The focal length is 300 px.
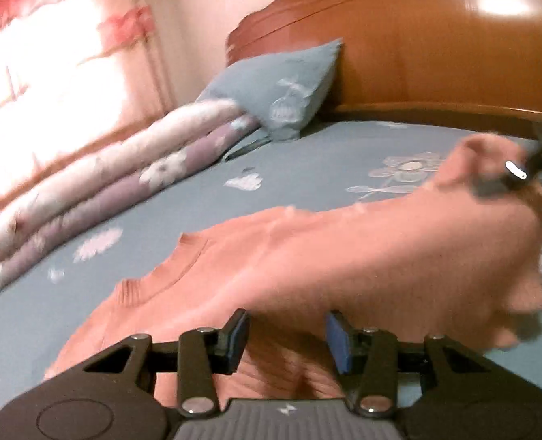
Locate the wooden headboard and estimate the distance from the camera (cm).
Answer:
(453,53), 60.9 cm

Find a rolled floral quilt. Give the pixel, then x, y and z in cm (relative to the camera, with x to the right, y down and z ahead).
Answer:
(88, 199), at (-55.9, -7.4, 80.2)

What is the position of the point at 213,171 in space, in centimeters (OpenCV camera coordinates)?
(-17.5, -15.0, 90.4)

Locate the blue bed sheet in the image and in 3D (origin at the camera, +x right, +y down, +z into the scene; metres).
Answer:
[315,162], at (0.104, -0.137, 0.706)

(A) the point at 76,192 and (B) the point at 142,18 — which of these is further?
(B) the point at 142,18

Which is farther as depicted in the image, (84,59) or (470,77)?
(84,59)

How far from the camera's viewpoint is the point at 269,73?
991 mm

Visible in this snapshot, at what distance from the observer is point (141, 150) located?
875 millimetres

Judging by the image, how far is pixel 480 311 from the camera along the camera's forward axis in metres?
0.158

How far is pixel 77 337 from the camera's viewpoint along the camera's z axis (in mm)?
336

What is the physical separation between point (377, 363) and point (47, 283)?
0.742 metres

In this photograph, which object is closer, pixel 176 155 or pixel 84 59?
pixel 176 155

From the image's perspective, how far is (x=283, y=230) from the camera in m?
0.377

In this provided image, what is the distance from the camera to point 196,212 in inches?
24.79

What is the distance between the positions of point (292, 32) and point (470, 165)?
1.049m

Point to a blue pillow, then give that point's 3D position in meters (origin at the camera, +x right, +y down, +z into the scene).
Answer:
(278, 89), at (0.022, -0.440, 0.952)

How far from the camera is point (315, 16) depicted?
96.0 centimetres

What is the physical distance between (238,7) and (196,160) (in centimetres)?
112.9

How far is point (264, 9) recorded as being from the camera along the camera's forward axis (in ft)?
3.942

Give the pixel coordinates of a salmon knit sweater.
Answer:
[371, 263]

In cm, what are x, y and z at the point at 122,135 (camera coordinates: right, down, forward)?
(-114.3, -66.5, 206.4)

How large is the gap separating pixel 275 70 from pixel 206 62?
1329 millimetres
